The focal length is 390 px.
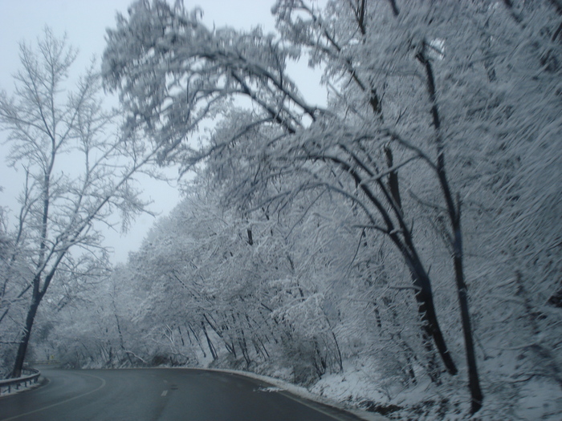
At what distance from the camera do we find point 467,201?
684 centimetres

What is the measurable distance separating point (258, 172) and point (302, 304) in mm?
6719

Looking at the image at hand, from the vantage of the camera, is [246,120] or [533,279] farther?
[246,120]

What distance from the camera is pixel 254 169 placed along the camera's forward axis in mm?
7270

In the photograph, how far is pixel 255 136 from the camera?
811 centimetres

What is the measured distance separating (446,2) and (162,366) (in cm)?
4306

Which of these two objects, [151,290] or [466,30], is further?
[151,290]

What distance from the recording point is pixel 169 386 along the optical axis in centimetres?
1636

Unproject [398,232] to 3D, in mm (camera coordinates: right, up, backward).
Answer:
(2420, -463, -8086)

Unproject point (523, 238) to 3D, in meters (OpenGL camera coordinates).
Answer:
(3.23, -0.37, -5.23)

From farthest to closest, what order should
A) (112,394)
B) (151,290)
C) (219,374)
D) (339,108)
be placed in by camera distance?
(151,290)
(219,374)
(112,394)
(339,108)

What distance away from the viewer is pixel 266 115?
8.01 meters

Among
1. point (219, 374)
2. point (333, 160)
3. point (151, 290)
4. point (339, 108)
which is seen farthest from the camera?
point (151, 290)

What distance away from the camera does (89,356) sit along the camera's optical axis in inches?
2768

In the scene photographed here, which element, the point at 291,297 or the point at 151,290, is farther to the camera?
the point at 151,290

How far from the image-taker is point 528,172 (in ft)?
15.0

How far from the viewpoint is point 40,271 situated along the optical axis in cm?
1955

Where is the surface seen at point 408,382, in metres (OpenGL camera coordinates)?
(2.78, -3.75, -8.59)

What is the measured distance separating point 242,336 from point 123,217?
10.1m

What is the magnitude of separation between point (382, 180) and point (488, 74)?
2.77m

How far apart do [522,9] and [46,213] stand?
2197 centimetres

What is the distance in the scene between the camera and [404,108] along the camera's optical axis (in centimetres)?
739

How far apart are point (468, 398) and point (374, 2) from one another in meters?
8.20
